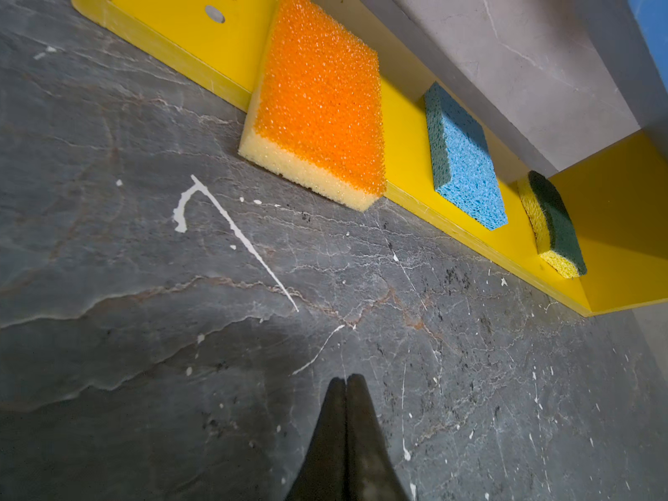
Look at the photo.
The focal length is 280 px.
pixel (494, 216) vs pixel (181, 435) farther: pixel (494, 216)
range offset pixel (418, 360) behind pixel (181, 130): 0.031 meters
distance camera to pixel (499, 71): 0.461 meters
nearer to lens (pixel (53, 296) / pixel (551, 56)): pixel (53, 296)
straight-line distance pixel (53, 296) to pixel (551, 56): 0.651 meters
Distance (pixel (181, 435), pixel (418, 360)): 0.114 meters
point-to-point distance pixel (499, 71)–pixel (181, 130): 0.546 meters
